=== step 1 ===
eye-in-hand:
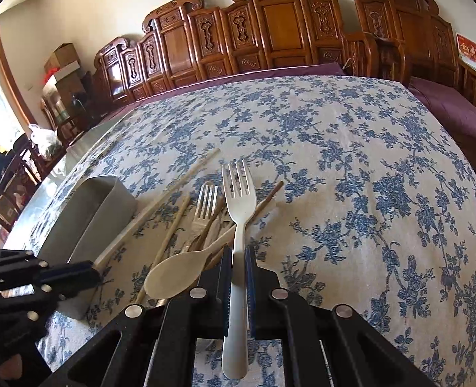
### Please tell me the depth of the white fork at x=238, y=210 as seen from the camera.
Approximately 0.173 metres

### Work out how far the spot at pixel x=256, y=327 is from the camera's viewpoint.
Approximately 0.064 metres

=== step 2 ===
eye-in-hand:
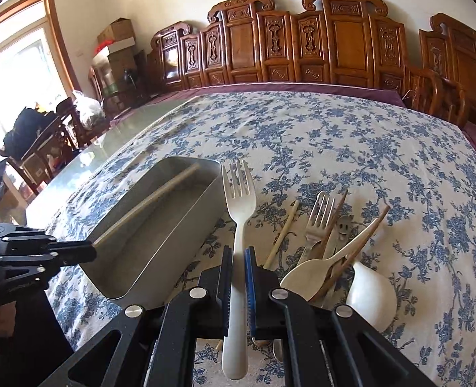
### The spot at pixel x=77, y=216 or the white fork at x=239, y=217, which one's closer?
The white fork at x=239, y=217

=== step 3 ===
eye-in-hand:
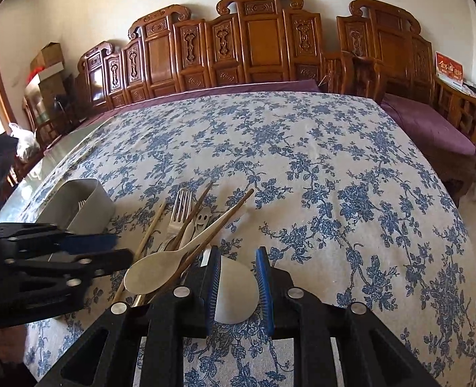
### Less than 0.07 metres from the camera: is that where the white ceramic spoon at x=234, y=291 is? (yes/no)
No

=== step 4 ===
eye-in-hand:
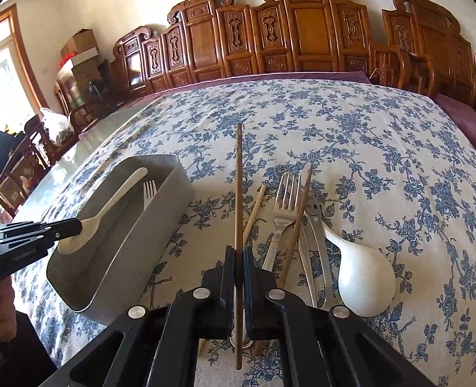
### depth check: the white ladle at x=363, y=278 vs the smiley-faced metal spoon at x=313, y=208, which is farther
The smiley-faced metal spoon

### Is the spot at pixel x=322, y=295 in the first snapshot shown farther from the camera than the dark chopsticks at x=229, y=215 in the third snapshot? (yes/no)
No

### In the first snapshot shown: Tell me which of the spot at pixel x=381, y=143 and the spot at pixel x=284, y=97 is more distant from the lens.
The spot at pixel x=284, y=97

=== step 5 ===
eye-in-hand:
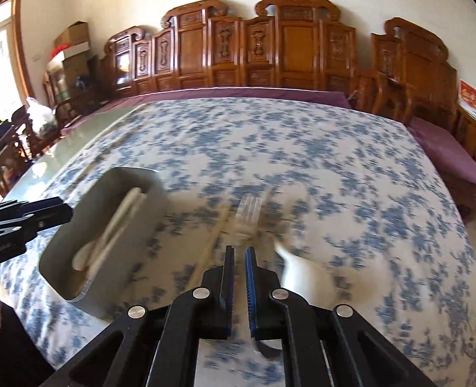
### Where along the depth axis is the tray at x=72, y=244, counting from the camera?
Approximately 0.226 metres

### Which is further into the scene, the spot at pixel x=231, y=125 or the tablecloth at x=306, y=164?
The spot at pixel x=231, y=125

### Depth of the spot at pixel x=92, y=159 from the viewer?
Approximately 0.448 metres

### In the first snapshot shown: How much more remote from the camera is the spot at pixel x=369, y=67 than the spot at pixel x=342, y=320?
Approximately 0.419 metres

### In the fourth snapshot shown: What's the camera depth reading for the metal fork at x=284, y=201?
Approximately 0.221 metres

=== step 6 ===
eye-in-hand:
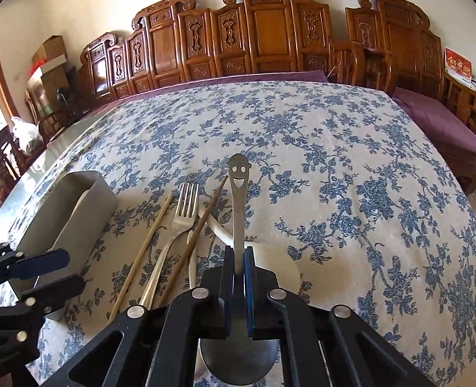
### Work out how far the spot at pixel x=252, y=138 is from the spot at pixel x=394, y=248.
Approximately 0.249 metres

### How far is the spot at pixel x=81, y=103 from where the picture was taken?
Approximately 1.396 metres

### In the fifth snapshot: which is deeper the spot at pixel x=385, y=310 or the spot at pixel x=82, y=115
The spot at pixel x=82, y=115

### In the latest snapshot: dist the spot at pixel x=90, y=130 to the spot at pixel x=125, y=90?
Approximately 1.044 metres

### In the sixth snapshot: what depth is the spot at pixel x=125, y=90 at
Approximately 1.315 metres

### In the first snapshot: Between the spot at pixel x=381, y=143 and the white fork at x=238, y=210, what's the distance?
Approximately 0.242 metres

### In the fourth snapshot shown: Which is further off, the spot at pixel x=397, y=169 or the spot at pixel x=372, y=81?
The spot at pixel x=372, y=81

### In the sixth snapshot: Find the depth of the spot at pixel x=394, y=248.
Approximately 0.156 metres

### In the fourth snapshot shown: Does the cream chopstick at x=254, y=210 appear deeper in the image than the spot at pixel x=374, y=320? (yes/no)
Yes

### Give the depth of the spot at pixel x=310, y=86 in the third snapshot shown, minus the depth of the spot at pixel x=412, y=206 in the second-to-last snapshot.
0.665 metres

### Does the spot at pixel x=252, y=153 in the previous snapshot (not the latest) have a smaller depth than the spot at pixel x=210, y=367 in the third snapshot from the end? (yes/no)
No

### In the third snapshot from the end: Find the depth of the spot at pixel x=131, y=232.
Approximately 0.164 metres

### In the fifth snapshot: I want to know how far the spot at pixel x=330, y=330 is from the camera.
Approximately 0.059 metres

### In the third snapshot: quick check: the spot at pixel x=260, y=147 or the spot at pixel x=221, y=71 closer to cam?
The spot at pixel x=260, y=147

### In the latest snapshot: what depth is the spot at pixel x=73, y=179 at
Approximately 0.262 metres

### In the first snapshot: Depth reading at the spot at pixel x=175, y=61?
Approximately 1.182 metres

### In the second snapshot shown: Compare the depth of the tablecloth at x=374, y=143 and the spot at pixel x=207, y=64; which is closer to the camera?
The tablecloth at x=374, y=143

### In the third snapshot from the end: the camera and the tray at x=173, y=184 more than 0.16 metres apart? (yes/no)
Yes

